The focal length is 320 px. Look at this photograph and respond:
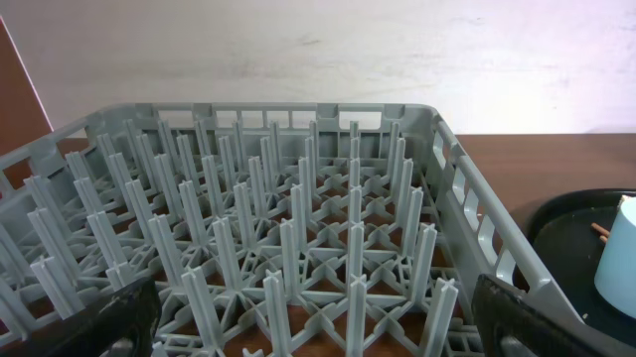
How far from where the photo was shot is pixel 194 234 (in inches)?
13.12

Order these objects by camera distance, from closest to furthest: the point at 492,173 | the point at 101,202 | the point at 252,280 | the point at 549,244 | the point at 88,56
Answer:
the point at 252,280, the point at 549,244, the point at 101,202, the point at 492,173, the point at 88,56

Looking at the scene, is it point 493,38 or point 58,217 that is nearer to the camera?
point 58,217

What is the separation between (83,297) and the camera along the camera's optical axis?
276mm

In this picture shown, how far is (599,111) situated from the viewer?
586mm

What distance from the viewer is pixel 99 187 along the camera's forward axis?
1.440 feet

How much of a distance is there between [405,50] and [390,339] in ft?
1.519

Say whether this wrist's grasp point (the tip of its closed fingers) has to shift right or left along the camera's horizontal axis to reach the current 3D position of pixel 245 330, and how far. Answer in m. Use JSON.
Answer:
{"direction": "left", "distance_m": 0.058}

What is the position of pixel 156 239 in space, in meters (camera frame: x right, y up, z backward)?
(-0.138, -0.051, -0.273)

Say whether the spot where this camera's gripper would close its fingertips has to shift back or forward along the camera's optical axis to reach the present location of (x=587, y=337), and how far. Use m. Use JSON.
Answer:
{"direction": "back", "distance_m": 0.036}

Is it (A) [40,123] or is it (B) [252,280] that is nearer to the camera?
(B) [252,280]

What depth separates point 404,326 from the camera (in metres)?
0.262

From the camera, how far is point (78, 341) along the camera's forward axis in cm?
6.4

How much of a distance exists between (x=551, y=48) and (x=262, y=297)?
602 mm

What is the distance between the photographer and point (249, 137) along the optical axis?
504 millimetres

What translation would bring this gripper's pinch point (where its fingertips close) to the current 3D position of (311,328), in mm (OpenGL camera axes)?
(-5, -86, -161)

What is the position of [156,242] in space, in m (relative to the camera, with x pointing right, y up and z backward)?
(-0.139, -0.054, -0.275)

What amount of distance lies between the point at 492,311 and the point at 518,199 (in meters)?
0.405

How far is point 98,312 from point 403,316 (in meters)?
0.248

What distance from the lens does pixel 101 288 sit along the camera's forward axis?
0.947ft

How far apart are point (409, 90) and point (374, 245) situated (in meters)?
0.347

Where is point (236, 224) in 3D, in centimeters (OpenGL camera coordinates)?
(-9.2, -5.0, -35.8)

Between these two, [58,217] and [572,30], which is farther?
[572,30]

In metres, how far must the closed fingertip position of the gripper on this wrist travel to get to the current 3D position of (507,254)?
0.185

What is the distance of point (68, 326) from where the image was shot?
0.215ft

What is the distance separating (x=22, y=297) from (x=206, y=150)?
0.877 ft

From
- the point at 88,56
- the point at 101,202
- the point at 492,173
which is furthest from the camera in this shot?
the point at 88,56
